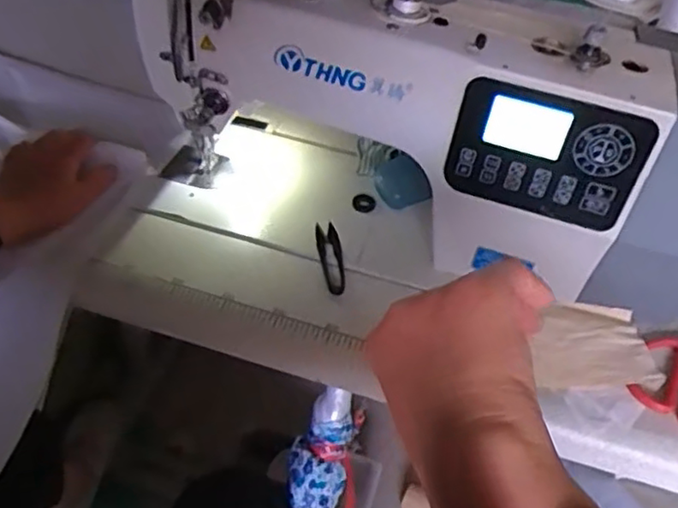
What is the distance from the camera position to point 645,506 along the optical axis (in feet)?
2.469

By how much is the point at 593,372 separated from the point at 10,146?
655 millimetres

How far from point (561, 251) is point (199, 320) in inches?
13.20

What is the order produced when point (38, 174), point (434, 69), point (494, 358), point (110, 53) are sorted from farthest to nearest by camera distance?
point (110, 53) → point (38, 174) → point (434, 69) → point (494, 358)

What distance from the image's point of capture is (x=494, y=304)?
294 mm

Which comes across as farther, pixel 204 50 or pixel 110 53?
pixel 110 53

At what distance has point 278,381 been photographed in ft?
4.108

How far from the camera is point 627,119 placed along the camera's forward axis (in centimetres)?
49.1

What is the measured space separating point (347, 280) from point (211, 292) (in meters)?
0.132

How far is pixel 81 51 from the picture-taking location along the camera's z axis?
3.816 feet

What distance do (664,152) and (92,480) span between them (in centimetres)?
101.7

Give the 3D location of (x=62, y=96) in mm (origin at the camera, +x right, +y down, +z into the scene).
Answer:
(-356, -204, 842)

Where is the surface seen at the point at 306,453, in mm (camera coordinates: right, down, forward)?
(-37, 231, 758)

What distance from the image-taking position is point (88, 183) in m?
0.687

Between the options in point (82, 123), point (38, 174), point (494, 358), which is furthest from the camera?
point (82, 123)

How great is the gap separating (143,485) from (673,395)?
3.248 ft

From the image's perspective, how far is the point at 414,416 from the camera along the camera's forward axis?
27.7 centimetres

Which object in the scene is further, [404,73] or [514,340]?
[404,73]

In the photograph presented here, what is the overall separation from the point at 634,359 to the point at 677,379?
0.039 meters

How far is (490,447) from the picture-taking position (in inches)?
9.76

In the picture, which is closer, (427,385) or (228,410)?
(427,385)

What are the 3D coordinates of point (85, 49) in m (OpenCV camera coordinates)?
(-0.451, -0.364, 1.159)

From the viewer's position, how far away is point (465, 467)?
24.8 cm
